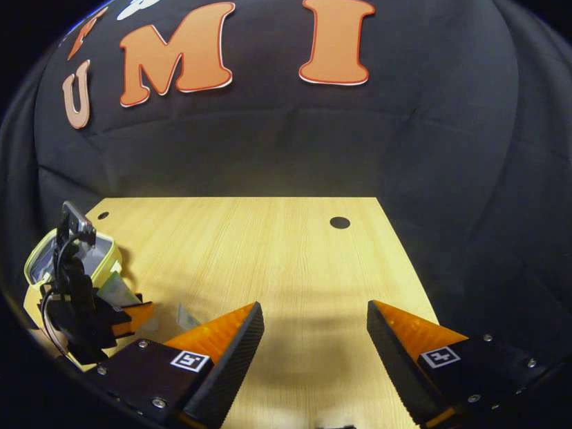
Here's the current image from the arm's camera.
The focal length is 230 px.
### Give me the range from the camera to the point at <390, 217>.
713 mm

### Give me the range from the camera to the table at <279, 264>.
451 mm

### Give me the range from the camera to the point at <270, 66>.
401 mm

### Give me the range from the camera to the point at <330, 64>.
389 mm

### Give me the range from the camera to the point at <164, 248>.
498 mm

